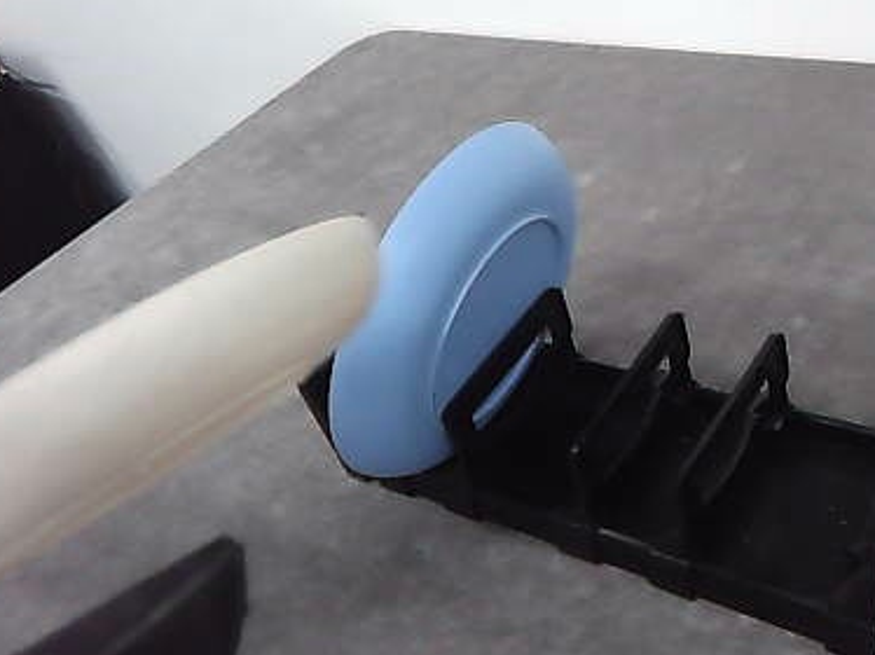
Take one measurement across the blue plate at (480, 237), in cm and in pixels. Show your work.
Actual span ≈ 18.7 cm
Edges: (341, 459), (550, 143)
Apparent span = √((550 - 341)² + (459 - 143)²) = 379 px
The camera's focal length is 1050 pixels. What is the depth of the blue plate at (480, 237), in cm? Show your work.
Depth = focal length · actual span / apparent span = 1050 · 18.7 / 379 = 51.8 cm
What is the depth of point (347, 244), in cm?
40.1
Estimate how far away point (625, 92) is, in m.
0.897
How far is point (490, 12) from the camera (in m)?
1.037
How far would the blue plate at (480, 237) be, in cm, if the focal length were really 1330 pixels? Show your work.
Depth = focal length · actual span / apparent span = 1330 · 18.7 / 379 = 65.6 cm
